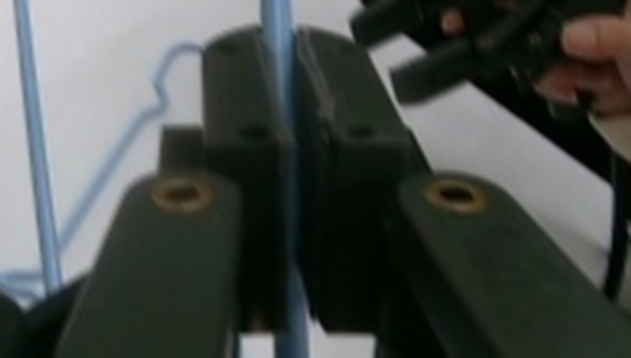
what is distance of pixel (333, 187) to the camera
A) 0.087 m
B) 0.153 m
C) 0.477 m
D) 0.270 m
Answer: A) 0.087 m
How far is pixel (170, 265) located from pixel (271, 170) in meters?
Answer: 0.024 m
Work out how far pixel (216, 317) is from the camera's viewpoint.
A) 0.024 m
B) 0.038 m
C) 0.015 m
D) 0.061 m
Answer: D) 0.061 m
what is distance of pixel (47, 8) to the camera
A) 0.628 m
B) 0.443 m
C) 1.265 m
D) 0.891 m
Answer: B) 0.443 m
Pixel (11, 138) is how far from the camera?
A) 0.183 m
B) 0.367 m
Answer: B) 0.367 m
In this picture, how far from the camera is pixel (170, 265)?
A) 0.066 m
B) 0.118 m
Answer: A) 0.066 m
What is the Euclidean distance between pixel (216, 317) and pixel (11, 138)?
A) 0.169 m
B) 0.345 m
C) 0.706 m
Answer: B) 0.345 m
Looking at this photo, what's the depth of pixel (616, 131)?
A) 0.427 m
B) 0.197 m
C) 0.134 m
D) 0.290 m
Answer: A) 0.427 m
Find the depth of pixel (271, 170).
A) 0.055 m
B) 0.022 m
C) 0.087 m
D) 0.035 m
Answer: C) 0.087 m
